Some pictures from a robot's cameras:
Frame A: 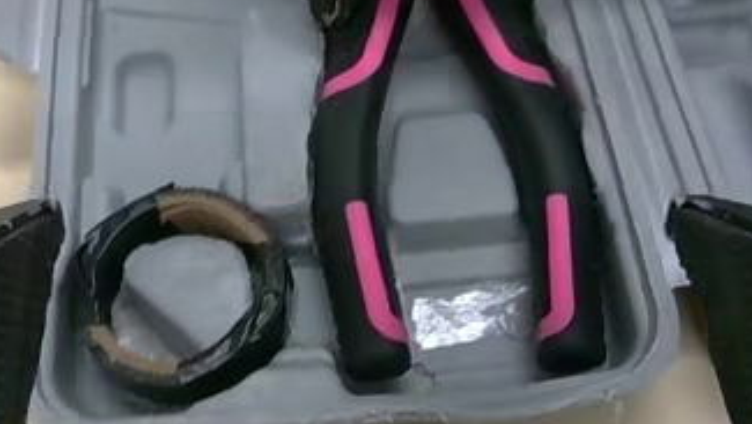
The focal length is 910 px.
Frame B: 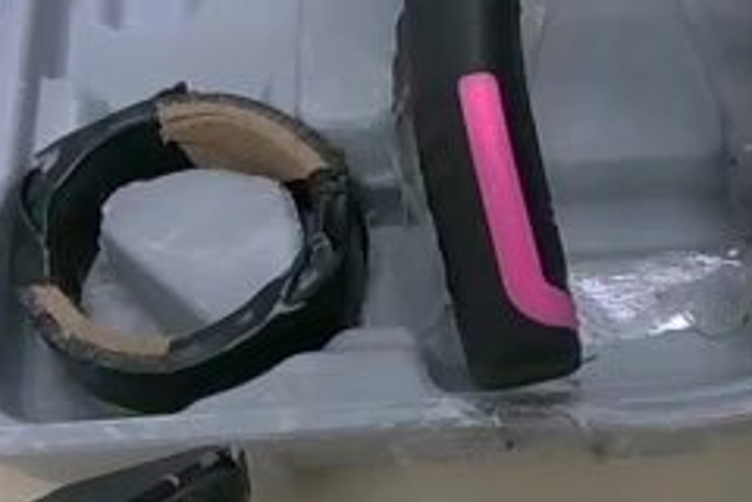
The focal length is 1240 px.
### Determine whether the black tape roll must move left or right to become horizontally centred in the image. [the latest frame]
right

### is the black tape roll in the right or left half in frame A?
left

